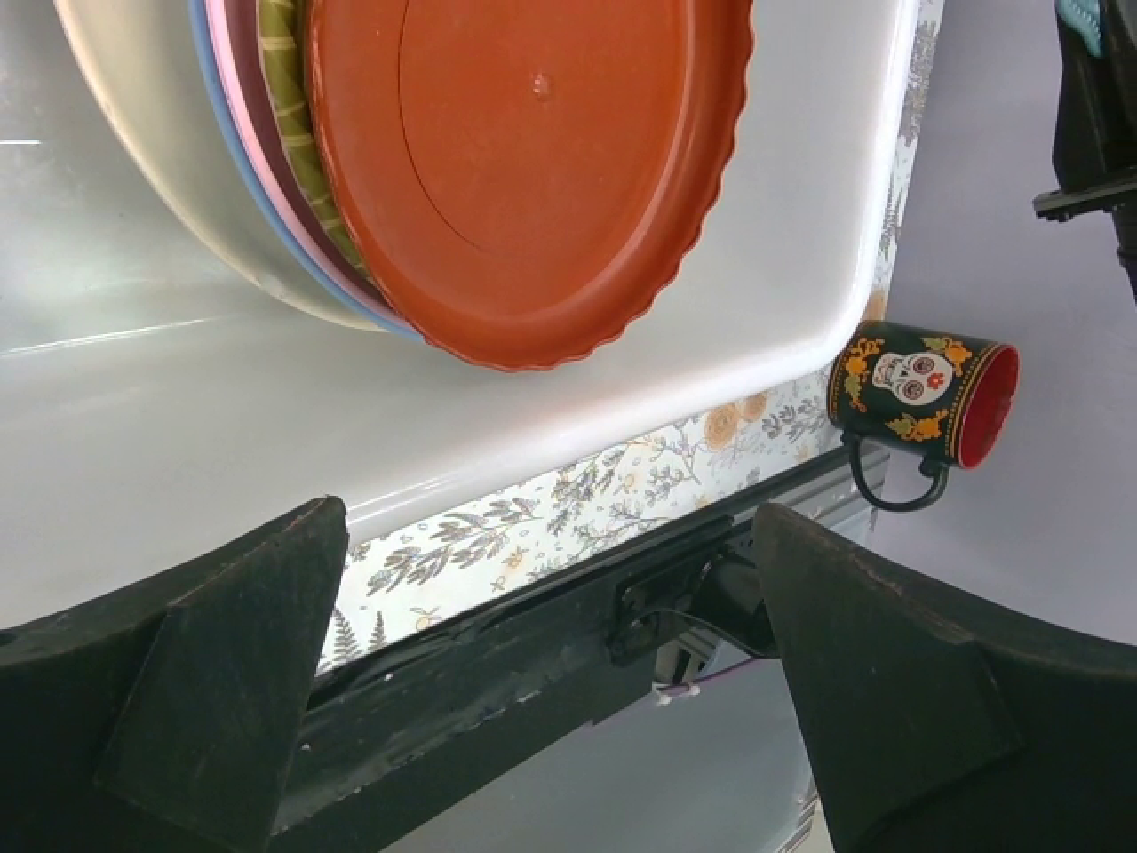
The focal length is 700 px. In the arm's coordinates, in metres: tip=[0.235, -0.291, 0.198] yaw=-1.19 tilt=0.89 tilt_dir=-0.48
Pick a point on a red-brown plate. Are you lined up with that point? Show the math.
Red-brown plate: pixel (526, 151)
Going straight down, the gripper lands at: (376, 432)
Gap right in the image: about 0.064 m
Gap up in the image: about 0.077 m
Image right, in the arm's axes = (cos(yaw), sin(yaw)) = (cos(-1.19), sin(-1.19)) = (0.372, -0.928)
Image up, in the arm's axes = (-sin(yaw), cos(yaw)) = (0.928, 0.372)
Move = gap right * image right + gap up * image up = 0.064 * (0.372, -0.928) + 0.077 * (0.928, 0.372) = (0.095, -0.031) m
Goal = tip + move = (0.235, -0.291) + (0.095, -0.031) = (0.330, -0.322) m
Distance to move = sqrt(0.095^2 + (-0.031)^2) = 0.100 m
Lined up (within 0.02 m)? 0.100 >= 0.02, so no
